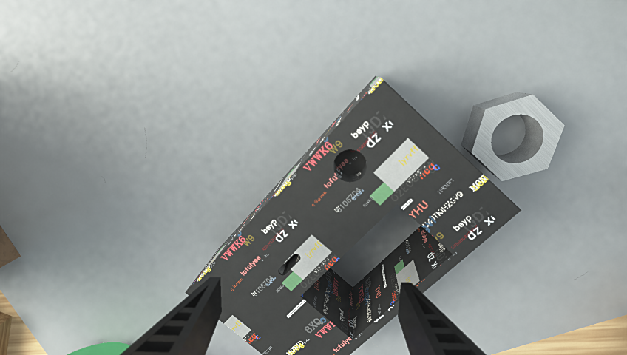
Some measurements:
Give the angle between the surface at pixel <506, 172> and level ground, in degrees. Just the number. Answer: 0
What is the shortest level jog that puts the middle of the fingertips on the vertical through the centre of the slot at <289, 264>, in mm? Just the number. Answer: 17
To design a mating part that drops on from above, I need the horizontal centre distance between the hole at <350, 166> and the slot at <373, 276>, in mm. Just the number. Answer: 56
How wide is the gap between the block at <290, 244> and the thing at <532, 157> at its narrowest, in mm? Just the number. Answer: 4
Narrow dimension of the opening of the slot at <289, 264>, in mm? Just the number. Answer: 4
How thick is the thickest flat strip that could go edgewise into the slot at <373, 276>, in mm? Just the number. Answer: 36
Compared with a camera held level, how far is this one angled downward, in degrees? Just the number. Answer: 73
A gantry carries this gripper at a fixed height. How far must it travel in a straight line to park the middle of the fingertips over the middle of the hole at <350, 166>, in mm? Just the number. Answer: 45
